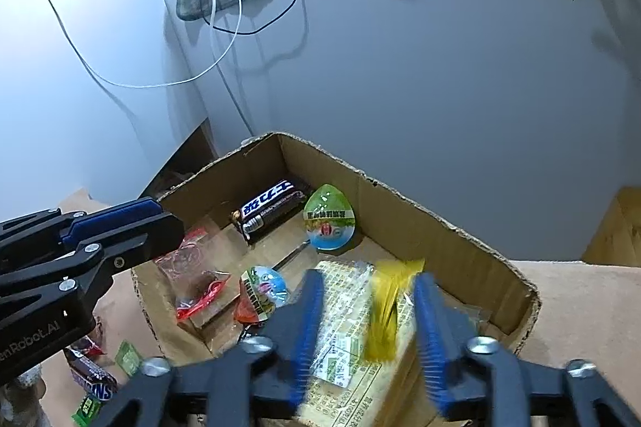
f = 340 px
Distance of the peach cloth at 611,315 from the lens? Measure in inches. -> It's about 7.5in away.
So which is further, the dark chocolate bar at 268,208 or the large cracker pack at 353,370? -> I'd go with the dark chocolate bar.
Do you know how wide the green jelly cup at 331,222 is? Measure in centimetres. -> Maybe 4.0cm.
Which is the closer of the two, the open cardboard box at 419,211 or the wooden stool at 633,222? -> That would be the open cardboard box.
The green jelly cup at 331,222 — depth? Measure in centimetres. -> Depth: 25.9cm.
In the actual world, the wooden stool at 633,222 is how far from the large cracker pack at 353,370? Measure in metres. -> Estimated: 0.663m.
